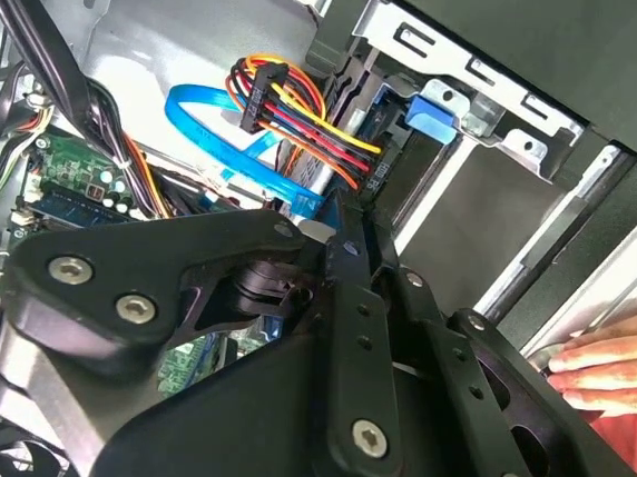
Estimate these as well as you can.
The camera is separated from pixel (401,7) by 5 inches.
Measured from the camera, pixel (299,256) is 4 inches away.
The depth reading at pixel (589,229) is 6 inches.
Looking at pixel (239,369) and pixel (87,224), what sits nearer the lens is pixel (239,369).
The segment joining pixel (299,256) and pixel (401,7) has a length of 3 inches.
